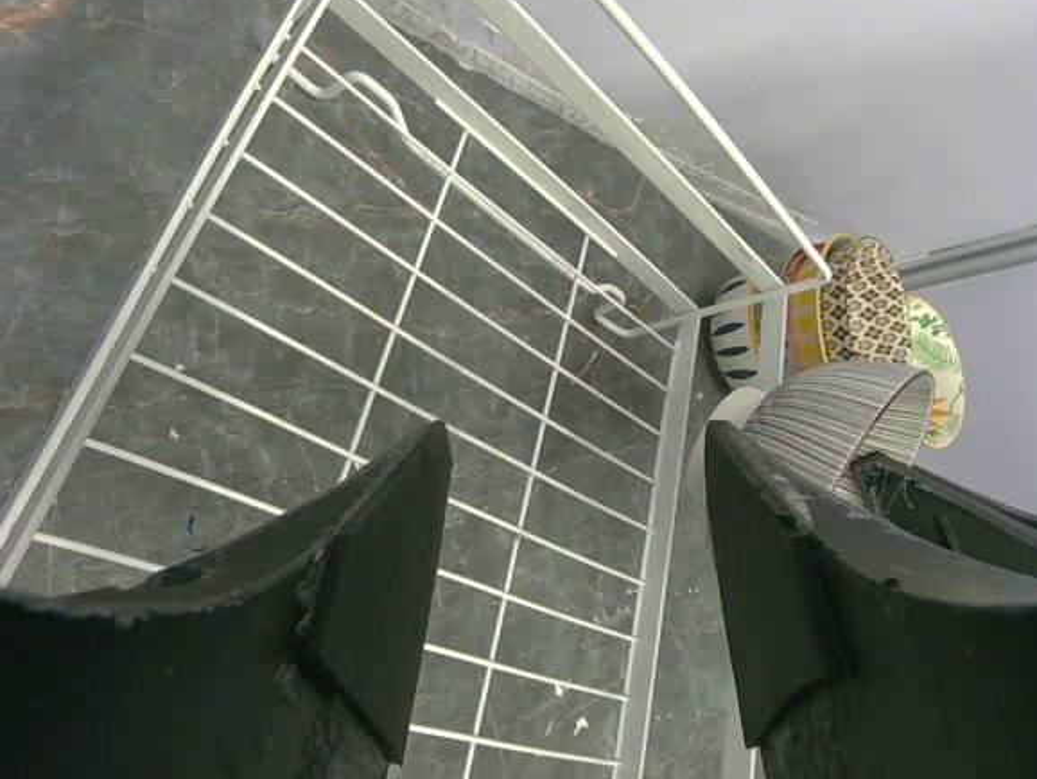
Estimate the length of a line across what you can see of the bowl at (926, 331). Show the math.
True size ≈ 12.0 cm
Opposite edges: (925, 301), (950, 444)
Size in the image = √((950 − 925)² + (444 − 301)²) = 145 px
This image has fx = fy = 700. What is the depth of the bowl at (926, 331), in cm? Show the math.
Depth = focal length × true size / size in the image = 700 × 12.0 / 145 = 57.9 cm
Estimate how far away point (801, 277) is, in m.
0.451
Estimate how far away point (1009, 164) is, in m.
0.565
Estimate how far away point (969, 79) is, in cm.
44.1
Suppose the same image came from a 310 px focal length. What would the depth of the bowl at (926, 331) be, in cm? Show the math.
Depth = focal length × true size / size in the image = 310 × 12.0 / 145 = 25.7 cm
